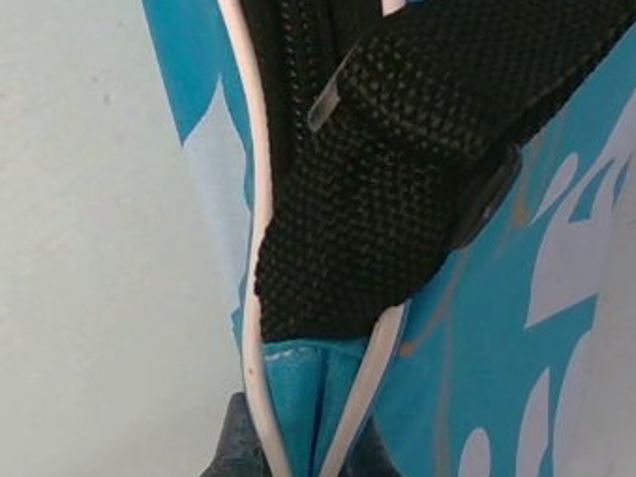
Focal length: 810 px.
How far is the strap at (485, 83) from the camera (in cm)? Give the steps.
True size: about 2.1 cm
Edge pixels: (396, 13), (540, 127)
Size in the image = sqrt((540 - 396)^2 + (127 - 13)^2) = 184 px
Distance = focal length * true size / size in the image = 810 * 2.1 / 184 = 9.2 cm
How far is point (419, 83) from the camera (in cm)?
9.1
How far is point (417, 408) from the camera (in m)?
0.170
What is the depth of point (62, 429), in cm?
28.2
